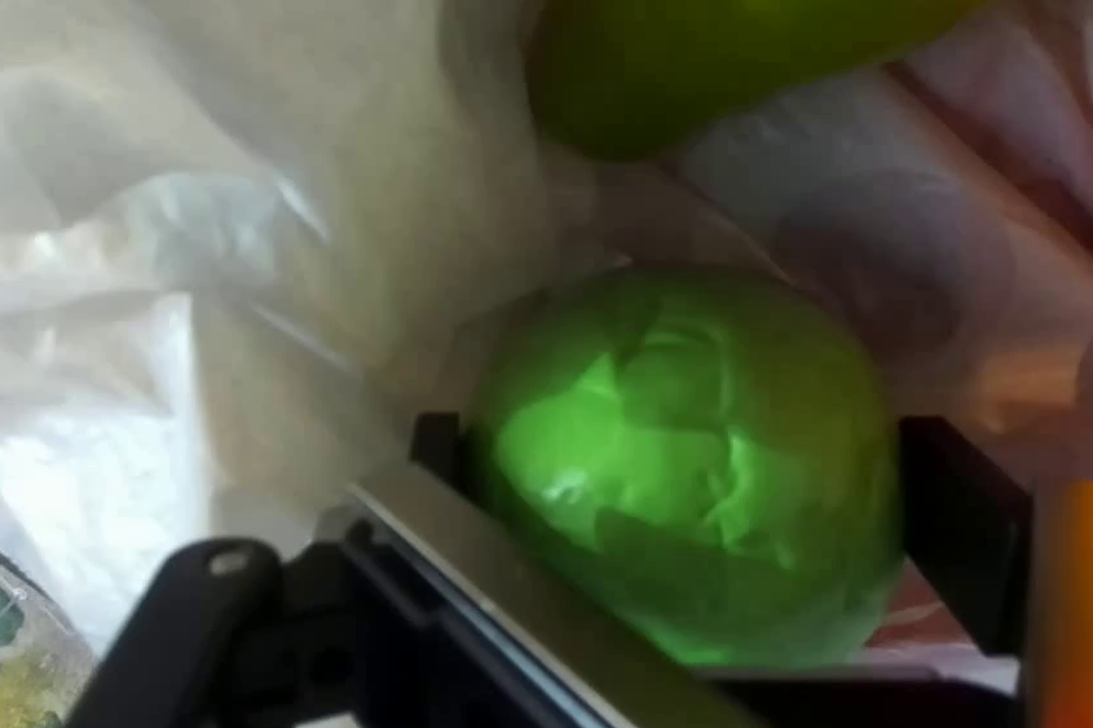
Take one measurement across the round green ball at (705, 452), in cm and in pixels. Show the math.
Real size ≈ 6.3 cm
Opposite edges: (534, 319), (887, 594)
Size in pixels = √((887 − 534)² + (594 − 319)²) = 447 px
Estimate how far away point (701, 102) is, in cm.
13.6
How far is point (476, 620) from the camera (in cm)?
9.2
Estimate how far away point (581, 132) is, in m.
0.152
